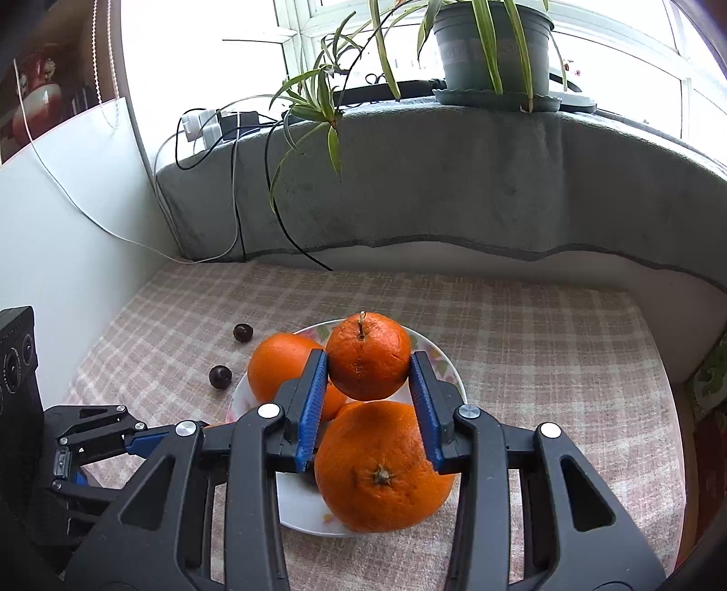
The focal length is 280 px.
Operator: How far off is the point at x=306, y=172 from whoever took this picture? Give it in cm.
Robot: Approximately 31.9 cm.
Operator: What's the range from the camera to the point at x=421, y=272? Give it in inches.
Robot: Approximately 13.6 in.
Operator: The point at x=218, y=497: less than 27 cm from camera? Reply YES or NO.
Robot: YES.
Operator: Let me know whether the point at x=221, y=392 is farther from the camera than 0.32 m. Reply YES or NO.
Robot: NO.
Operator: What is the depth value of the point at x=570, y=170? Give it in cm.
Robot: Approximately 20.5 cm.
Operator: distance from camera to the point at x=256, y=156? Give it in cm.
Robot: Approximately 32.3 cm.
